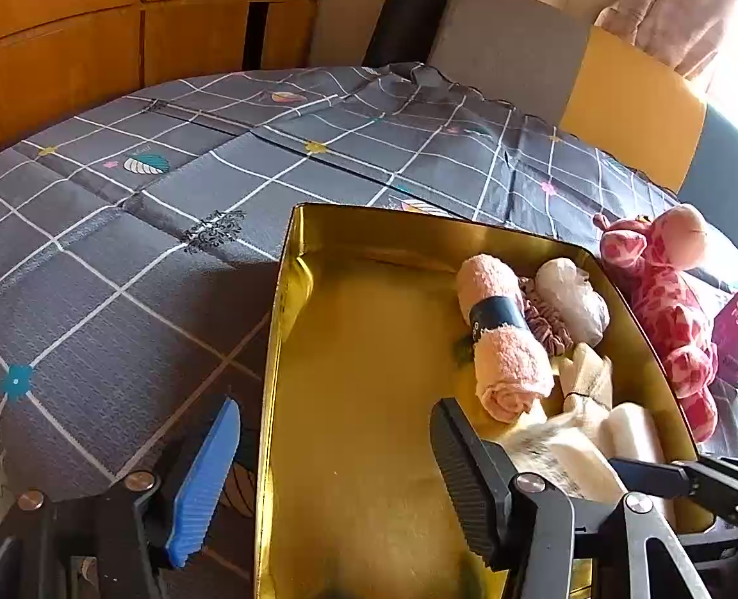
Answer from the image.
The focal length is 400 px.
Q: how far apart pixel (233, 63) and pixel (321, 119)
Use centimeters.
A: 60.3 centimetres
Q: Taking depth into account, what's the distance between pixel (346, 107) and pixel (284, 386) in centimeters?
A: 54.4 centimetres
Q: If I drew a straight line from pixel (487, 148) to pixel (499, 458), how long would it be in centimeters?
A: 58.2 centimetres
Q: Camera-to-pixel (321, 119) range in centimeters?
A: 54.3 centimetres
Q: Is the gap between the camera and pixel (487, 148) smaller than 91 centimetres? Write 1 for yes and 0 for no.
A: 1
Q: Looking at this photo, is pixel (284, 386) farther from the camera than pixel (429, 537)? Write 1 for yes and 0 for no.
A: 1
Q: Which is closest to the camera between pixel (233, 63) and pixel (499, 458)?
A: pixel (499, 458)
